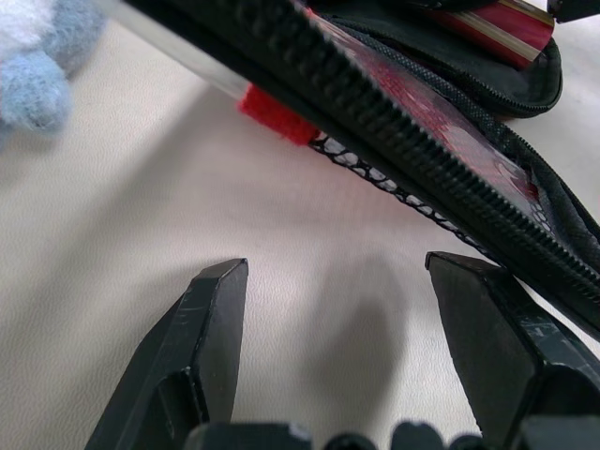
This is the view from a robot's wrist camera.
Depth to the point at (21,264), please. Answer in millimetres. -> Approximately 100 mm.
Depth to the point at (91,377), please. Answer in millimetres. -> Approximately 91 mm.
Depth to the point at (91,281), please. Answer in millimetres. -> Approximately 102 mm.
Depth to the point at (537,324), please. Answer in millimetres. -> Approximately 64 mm.
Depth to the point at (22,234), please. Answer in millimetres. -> Approximately 103 mm.
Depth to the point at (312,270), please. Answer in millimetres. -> Approximately 116 mm.
